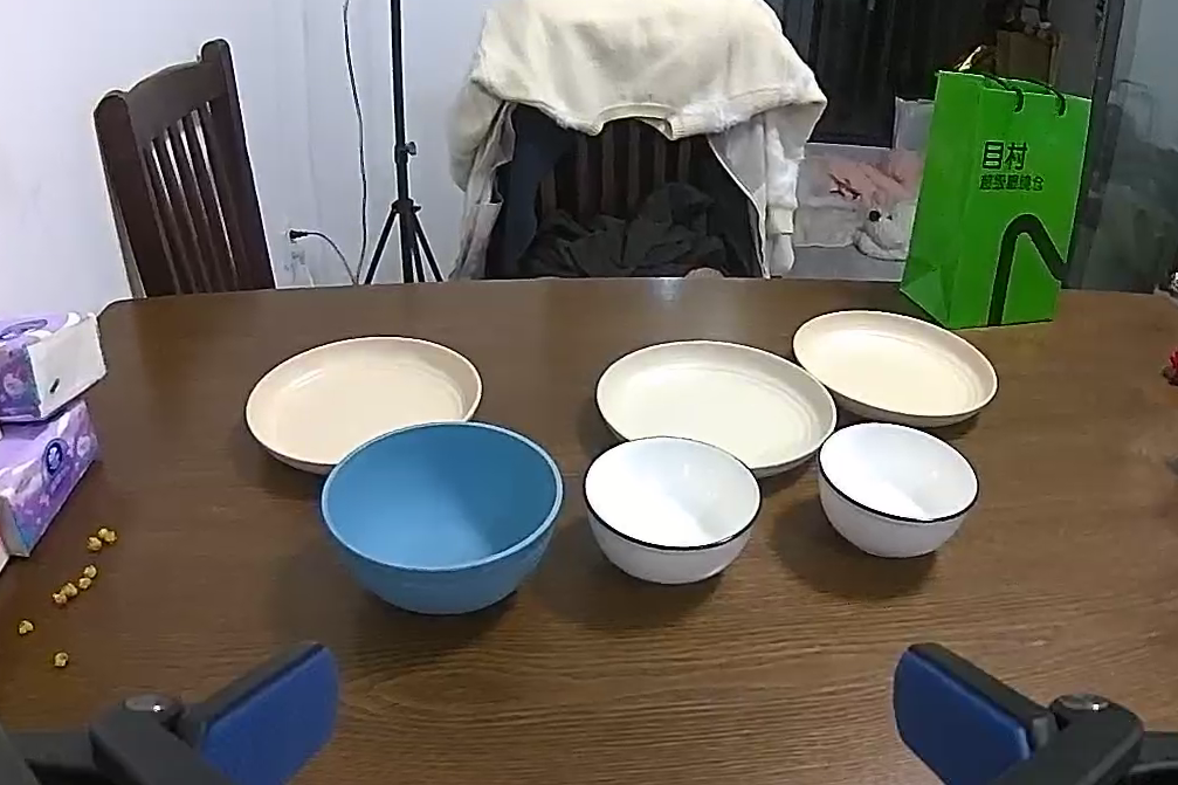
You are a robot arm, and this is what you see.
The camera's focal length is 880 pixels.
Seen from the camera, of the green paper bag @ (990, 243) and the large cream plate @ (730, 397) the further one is the green paper bag.
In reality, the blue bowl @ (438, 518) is 5.7 inches wide.
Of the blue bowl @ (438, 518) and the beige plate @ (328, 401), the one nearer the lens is the blue bowl.
